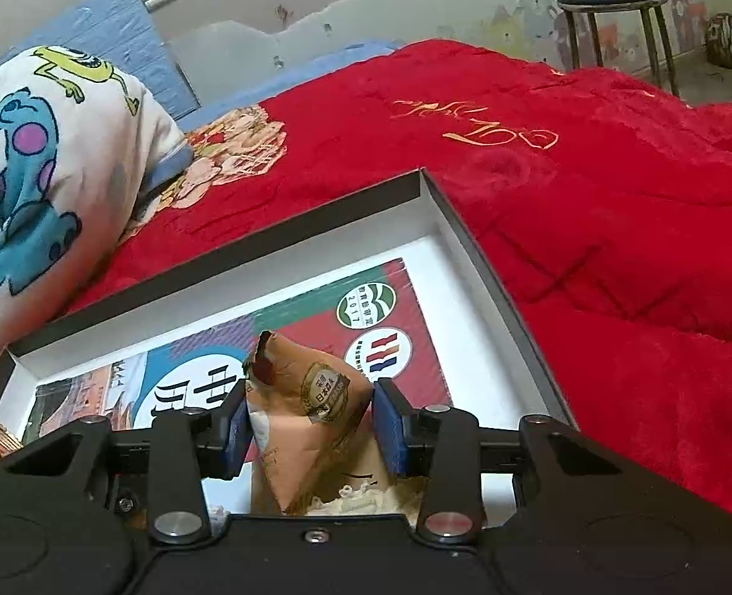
**Question:** Give the range difference of the shallow box located at (449, 210) relative to pixel (419, 428). Tell me briefly.
**Answer:** It's 4.3 inches deeper.

**Question:** Compare the depth of the red bed located at (628, 210) and pixel (29, 370); which is closer to the camera? Tell me briefly.
**Answer:** The closer one is the red bed located at (628, 210).

**Question:** Is it pixel (408, 265) or pixel (191, 63) that's farther from the camera? Tell me briefly.
**Answer:** Pixel (191, 63), by depth.

**Question:** Is it more than 4.2 inches from the camera to pixel (623, 273)?
**Answer:** Yep

**Question:** Give me the depth of pixel (640, 83). Tell me briefly.
**Answer:** 13.5 inches.

**Question:** Determine whether pixel (304, 113) is located at a distance greater than 40 inches from the camera.
**Answer:** Nope

**Question:** Please compute the straight-line distance between pixel (29, 370) and the red bed located at (628, 210). Tell me briefly.
**Answer:** About 16.0 inches, straight-line.

